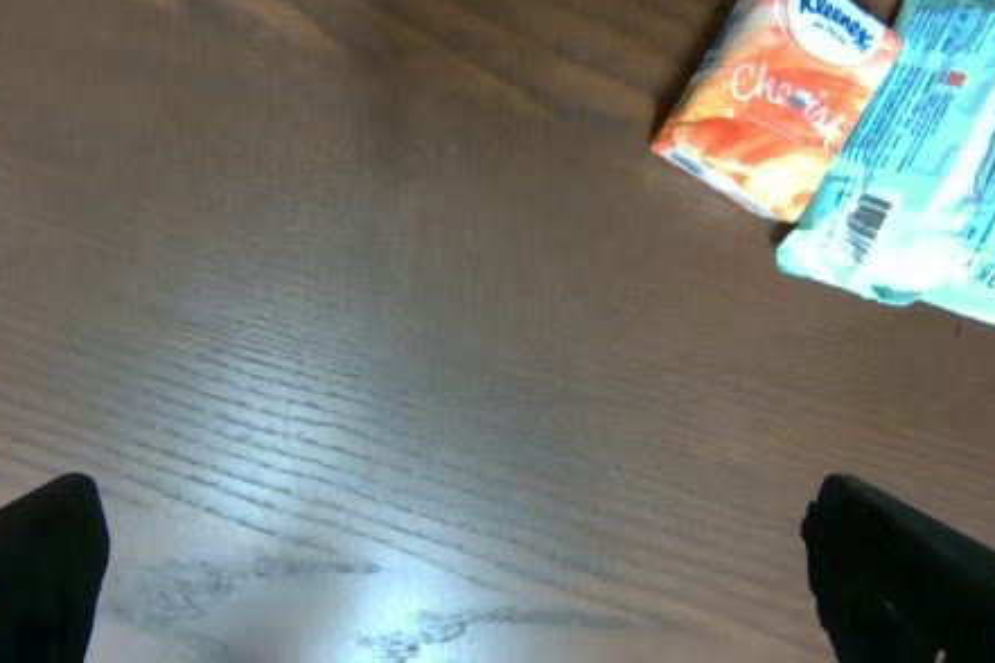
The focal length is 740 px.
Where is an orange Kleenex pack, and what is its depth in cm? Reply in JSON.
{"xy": [797, 64], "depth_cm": 24.0}
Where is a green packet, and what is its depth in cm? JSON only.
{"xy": [908, 235], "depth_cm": 24.9}
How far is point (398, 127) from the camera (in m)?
0.26
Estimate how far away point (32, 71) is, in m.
0.25
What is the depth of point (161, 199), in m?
0.26
